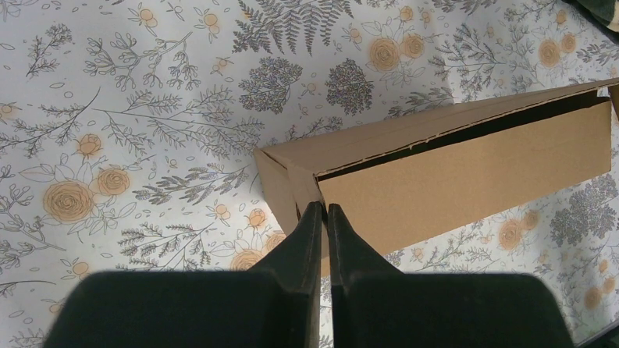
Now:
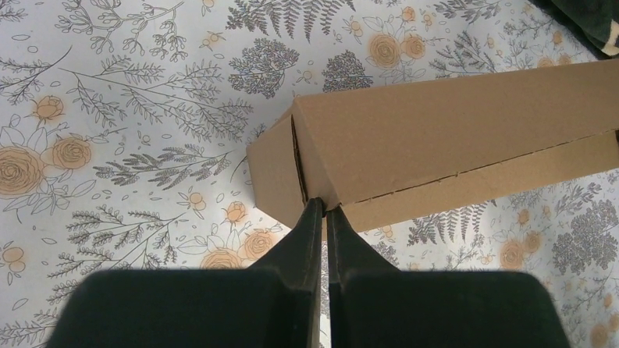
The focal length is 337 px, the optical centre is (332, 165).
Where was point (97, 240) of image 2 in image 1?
[144, 251]
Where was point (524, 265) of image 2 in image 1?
[522, 241]
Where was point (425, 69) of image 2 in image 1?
[425, 67]
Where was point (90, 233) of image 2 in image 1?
[137, 246]
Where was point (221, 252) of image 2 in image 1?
[247, 253]
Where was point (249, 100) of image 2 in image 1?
[260, 117]
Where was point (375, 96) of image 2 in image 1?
[366, 149]
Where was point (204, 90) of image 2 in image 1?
[219, 113]
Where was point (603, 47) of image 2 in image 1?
[608, 25]
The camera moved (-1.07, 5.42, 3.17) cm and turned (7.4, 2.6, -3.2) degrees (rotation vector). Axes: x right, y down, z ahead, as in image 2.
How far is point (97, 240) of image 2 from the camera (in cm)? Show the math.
In image 1: (144, 251)
Lens distortion: small
Without the rotation = (144, 251) rotated by (-7.4, -2.6, 3.2) degrees = (109, 290)
Disparity in y = 290 − 240 = 50 px
Pixels from centre = 290 − 165 = 125 px
Depth = (focal length × move down − pixels from centre × move ahead) / disparity = (337 × 5.42 − 125 × 3.17) / 50 = (1826.54 − 396.25) / 50 = 1430.29 / 50 = 28.6 cm
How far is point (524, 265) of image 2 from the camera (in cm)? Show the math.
In image 1: (522, 241)
Lens distortion: small
Without the rotation = (522, 241) rotated by (-7.4, -2.6, 3.2) degrees = (504, 296)
Disparity in y = 296 − 265 = 31 px
Pixels from centre = 296 − 165 = 131 px
Depth = (focal length × move down − pixels from centre × move ahead) / disparity = (337 × 5.42 − 131 × 3.17) / 31 = (1826.54 − 415.27) / 31 = 1411.27 / 31 = 45.5 cm
